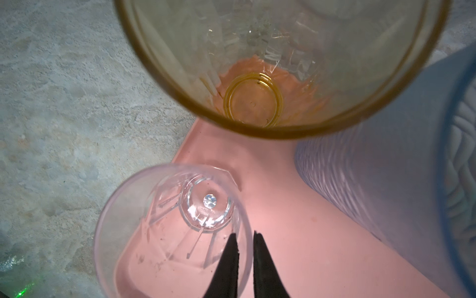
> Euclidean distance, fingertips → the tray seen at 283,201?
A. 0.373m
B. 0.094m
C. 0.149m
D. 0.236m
B.
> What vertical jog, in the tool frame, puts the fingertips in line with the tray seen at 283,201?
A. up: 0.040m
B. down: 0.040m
B.
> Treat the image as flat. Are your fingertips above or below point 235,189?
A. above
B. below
B.
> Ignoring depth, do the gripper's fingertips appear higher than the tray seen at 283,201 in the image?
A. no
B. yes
A.
